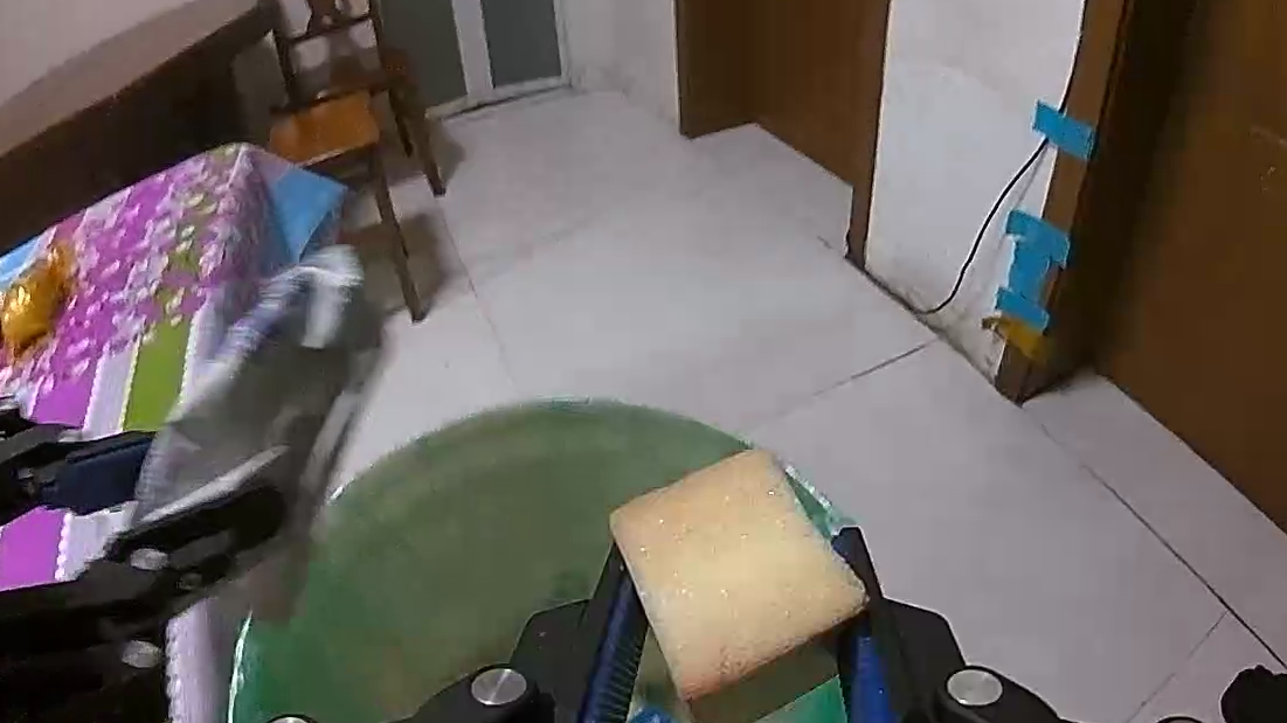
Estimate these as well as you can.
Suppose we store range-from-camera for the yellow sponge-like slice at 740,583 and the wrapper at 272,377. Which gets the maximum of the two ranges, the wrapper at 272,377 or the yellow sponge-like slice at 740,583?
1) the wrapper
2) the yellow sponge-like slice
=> 1)
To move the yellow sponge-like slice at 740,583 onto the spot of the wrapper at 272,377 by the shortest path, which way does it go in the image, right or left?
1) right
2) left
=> 2)
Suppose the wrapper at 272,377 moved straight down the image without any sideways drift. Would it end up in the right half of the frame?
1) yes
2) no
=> 2)
